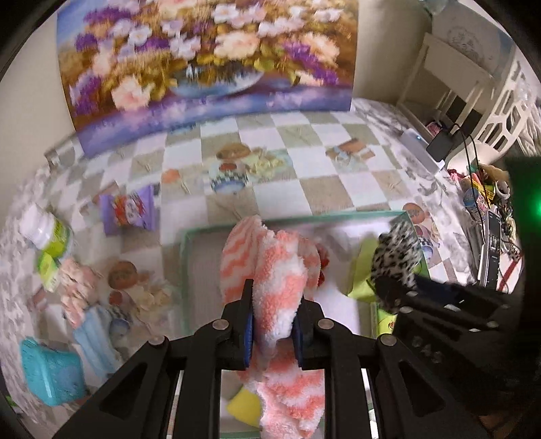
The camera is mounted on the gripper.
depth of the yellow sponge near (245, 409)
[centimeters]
13.7
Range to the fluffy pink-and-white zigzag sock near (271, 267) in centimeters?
9.2
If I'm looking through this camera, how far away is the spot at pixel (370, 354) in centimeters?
6.3
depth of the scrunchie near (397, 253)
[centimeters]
14.6
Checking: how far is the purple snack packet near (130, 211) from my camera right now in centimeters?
21.8
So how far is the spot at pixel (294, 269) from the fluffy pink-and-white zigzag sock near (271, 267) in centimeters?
1.1
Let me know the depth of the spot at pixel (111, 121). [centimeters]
26.5
